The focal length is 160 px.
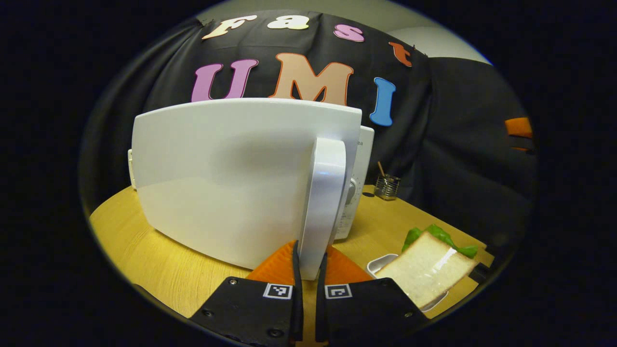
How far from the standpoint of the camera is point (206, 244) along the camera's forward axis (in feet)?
0.49

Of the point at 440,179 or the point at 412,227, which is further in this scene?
the point at 440,179

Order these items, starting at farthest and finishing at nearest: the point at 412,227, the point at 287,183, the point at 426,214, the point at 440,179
1. the point at 440,179
2. the point at 426,214
3. the point at 412,227
4. the point at 287,183

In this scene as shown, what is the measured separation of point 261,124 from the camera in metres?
0.11

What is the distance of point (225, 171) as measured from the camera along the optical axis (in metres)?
0.12

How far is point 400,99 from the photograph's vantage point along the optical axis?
1.941 ft

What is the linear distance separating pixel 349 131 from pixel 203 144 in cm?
12.3

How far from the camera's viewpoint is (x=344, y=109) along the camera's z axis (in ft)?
0.33

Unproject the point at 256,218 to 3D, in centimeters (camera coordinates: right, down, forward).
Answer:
(-4.9, 4.4, 13.4)

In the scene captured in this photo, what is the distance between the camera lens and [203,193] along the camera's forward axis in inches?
4.86

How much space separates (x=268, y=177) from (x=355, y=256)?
0.23 meters

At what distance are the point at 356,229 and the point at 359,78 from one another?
677 mm

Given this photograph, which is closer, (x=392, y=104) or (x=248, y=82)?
(x=248, y=82)

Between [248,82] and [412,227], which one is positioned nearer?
[412,227]

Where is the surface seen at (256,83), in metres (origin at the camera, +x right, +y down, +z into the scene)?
(-0.202, -0.411, 0.470)

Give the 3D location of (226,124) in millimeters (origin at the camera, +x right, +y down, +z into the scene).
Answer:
(-66, -48, 105)

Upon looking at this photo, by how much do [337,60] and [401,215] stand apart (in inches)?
29.24

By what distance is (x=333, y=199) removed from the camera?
8.9 centimetres

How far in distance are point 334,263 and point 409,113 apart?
0.85 metres

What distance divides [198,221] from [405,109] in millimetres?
895

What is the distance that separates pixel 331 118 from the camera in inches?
4.05

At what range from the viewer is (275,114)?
0.10 meters

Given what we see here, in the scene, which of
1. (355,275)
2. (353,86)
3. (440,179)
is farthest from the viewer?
(440,179)
